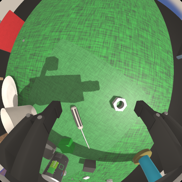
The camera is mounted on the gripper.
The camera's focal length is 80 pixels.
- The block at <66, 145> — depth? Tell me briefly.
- I'd estimate 18.0 cm.
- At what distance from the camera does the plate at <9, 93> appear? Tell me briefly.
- Estimated at 21.5 cm.
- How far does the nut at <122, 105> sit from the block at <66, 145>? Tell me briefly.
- Roughly 19.1 cm in a straight line.
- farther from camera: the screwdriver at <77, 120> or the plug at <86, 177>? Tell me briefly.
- Looks like the plug.
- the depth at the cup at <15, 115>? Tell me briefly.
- It's roughly 12.1 cm from the lens.
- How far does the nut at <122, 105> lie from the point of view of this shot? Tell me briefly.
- Close to 19.2 cm.
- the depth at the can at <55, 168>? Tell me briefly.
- Around 14.7 cm.
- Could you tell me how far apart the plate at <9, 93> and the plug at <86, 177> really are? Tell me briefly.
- Around 54.2 cm, point to point.
